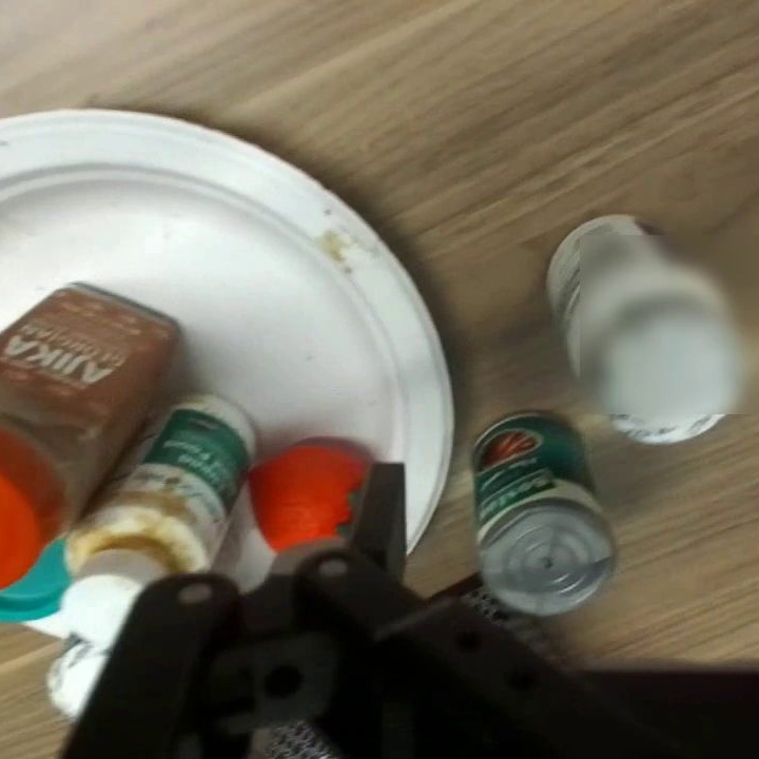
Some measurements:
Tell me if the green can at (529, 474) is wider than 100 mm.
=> No.
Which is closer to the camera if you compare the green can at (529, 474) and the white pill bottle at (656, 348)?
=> The white pill bottle.
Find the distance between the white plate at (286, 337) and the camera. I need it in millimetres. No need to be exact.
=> 283 mm.
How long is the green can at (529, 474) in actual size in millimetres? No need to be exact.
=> 76 mm.
